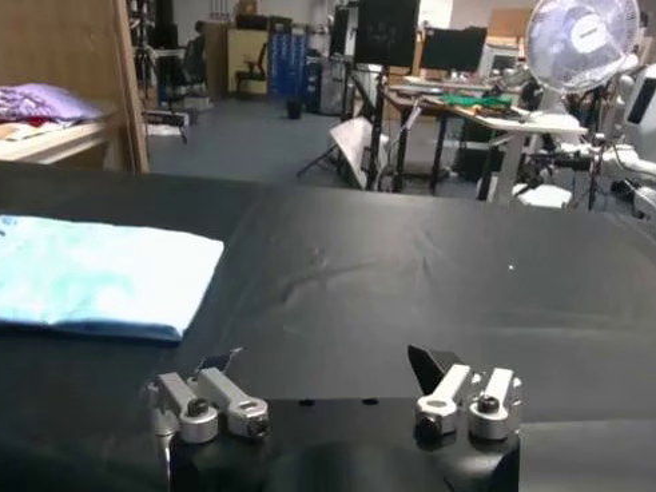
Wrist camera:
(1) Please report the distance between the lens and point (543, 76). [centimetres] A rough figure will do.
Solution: 156 cm
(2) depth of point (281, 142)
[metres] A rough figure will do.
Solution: 4.66 m
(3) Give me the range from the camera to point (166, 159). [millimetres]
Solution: 3748 mm
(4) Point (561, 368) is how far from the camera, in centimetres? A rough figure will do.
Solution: 39 cm
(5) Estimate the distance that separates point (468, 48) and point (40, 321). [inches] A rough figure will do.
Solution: 157 in
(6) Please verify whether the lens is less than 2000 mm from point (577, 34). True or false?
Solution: true
